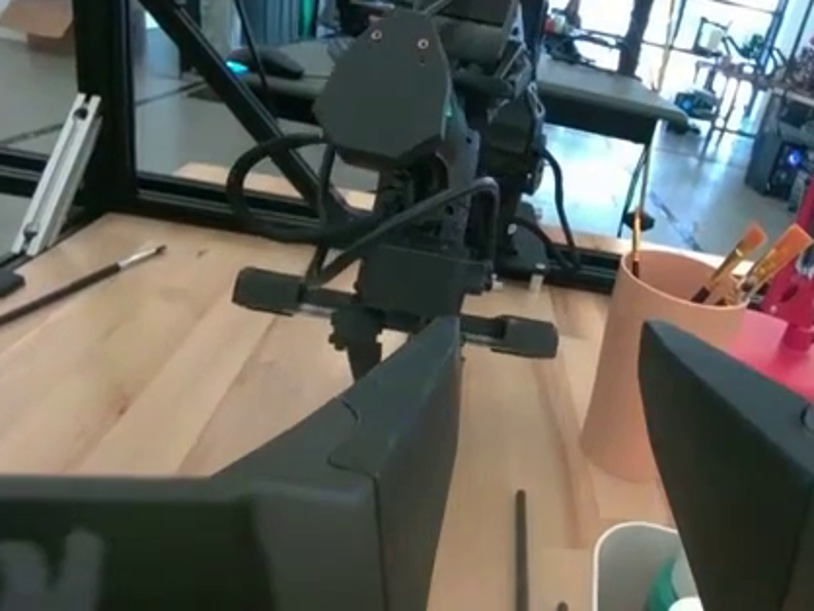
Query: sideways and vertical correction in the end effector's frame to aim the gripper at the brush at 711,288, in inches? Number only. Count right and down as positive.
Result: [+4, +3]
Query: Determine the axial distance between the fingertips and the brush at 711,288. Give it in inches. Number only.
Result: 9
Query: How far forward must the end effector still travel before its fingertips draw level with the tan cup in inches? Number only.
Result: 9
